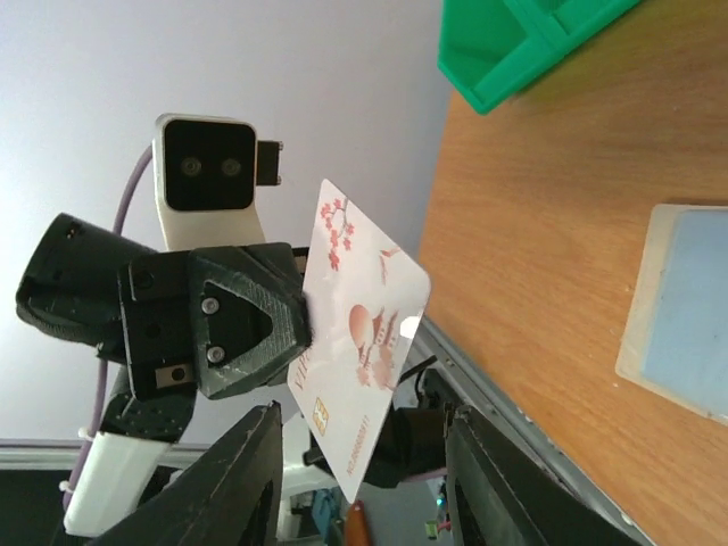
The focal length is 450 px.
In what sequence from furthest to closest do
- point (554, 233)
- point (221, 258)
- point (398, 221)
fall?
point (398, 221), point (554, 233), point (221, 258)

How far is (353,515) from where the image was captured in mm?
713

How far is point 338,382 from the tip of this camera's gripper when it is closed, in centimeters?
3.9

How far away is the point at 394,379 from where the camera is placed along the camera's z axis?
109 mm

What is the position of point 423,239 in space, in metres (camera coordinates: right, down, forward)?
(0.087, -0.042, 0.621)

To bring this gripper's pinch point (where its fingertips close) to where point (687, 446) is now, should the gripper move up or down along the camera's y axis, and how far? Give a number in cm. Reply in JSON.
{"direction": "down", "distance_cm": 5.9}

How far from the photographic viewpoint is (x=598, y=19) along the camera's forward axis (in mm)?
288

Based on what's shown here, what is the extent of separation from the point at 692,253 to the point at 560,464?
0.180m

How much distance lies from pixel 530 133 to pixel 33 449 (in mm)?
798

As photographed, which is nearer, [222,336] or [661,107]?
[222,336]

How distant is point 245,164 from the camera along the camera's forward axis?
215 mm

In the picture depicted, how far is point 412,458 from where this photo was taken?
40.4cm

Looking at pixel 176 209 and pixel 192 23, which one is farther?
pixel 192 23

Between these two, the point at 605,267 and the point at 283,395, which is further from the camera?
the point at 283,395

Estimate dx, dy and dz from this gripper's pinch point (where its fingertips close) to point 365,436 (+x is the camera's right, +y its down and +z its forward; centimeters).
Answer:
(0.1, 1.2, 2.8)

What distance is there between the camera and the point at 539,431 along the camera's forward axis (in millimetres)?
348

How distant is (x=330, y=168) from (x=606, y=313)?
1.490ft

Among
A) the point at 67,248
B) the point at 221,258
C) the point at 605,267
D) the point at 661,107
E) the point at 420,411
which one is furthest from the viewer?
the point at 420,411

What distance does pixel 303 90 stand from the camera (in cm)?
61.9

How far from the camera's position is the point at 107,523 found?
15.59 inches

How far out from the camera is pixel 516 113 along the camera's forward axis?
427 mm

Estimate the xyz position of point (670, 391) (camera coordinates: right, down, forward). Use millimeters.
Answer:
(163, 64, 232)

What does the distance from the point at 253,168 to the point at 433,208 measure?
0.411m

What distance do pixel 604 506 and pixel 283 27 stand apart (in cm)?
62.3

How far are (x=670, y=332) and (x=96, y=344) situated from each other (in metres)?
0.333

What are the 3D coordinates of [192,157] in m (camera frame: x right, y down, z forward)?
(-0.076, -0.051, 0.202)

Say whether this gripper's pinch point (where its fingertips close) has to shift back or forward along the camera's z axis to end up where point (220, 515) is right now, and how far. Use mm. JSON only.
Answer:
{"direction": "back", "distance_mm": 33}
